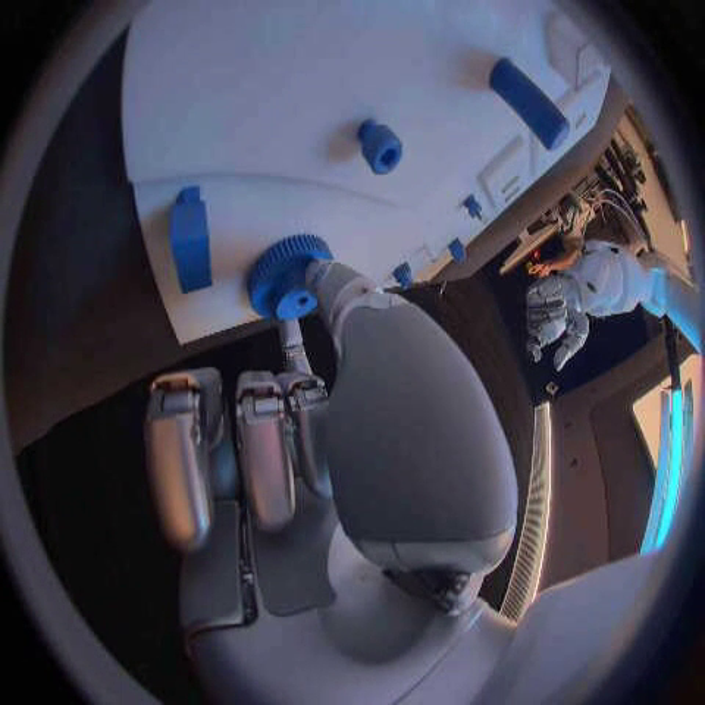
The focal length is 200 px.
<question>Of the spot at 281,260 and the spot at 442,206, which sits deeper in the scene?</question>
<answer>The spot at 442,206</answer>
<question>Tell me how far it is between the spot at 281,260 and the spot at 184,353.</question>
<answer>11.3 centimetres</answer>
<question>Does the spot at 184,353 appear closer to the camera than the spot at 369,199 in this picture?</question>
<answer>No</answer>
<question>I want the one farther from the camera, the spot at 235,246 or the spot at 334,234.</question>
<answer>The spot at 334,234</answer>
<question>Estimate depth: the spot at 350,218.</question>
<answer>11.4 centimetres</answer>
